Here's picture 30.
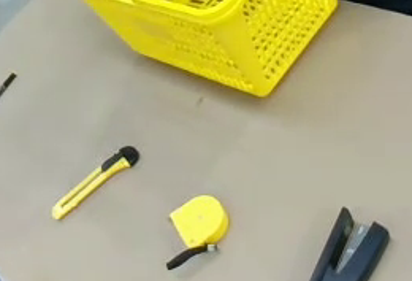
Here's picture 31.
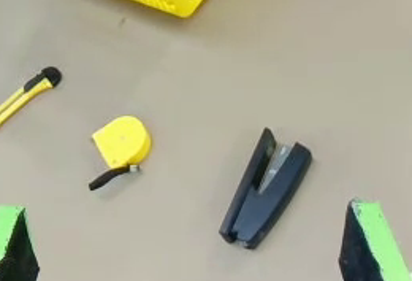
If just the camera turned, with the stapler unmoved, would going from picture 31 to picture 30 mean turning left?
yes
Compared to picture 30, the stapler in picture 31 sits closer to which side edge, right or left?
left
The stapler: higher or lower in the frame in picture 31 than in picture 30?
higher
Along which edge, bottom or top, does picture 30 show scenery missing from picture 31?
top
